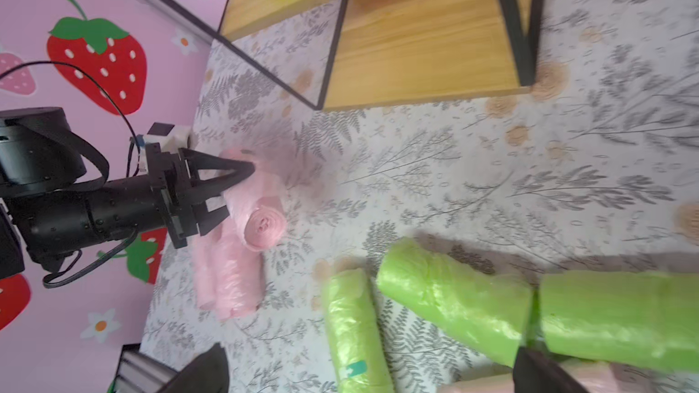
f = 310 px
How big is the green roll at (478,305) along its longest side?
128 mm
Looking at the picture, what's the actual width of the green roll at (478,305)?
55 mm
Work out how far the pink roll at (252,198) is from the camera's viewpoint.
334 mm
